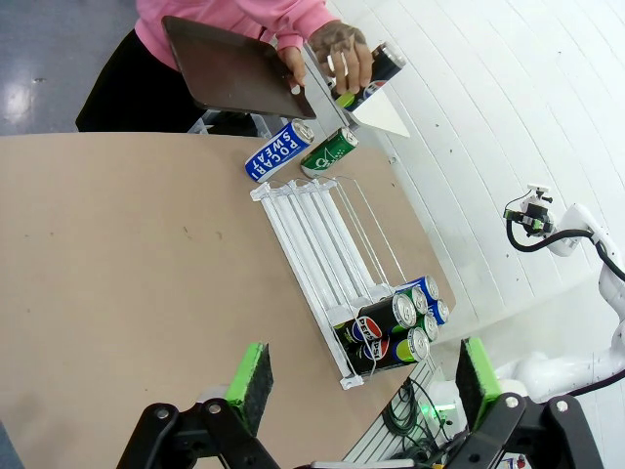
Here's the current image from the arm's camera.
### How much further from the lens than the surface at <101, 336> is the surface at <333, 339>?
255 millimetres.

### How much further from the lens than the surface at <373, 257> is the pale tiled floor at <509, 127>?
864 millimetres.

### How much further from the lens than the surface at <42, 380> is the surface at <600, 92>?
1072 millimetres.

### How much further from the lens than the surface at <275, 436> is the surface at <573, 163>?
1063 millimetres.

